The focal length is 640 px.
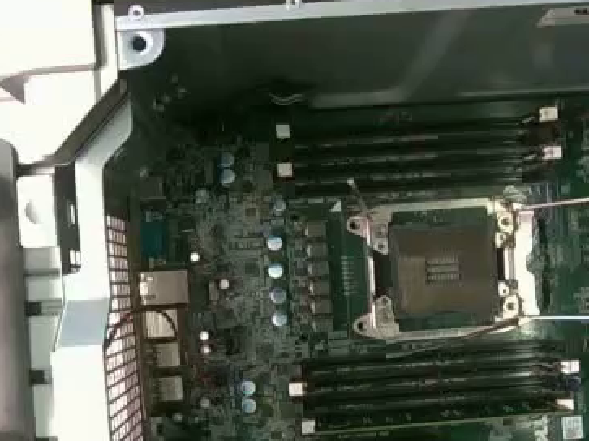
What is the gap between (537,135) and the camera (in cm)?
35.2

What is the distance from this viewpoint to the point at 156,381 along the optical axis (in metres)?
0.324

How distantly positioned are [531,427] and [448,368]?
58 millimetres

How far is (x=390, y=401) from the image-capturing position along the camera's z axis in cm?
34.1

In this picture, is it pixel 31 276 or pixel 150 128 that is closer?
pixel 150 128

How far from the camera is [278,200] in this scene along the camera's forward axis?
0.352 metres

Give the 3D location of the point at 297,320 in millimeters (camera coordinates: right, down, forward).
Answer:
(2, 55, 347)

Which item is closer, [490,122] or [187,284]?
[187,284]

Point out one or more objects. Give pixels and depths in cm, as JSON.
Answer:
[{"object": "motherboard", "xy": [425, 338], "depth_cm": 34.7}]

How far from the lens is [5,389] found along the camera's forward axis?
0.355 metres

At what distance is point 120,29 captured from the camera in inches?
8.23

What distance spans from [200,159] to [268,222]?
5.1 cm

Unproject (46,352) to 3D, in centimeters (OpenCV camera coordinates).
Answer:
(-14.4, 7.7, 36.3)

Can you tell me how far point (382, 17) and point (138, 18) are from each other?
3.08 inches

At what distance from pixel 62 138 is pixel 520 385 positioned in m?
0.267

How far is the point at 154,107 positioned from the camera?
10.41 inches

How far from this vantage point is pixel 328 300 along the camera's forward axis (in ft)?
1.130

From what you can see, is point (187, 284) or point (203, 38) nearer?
point (203, 38)
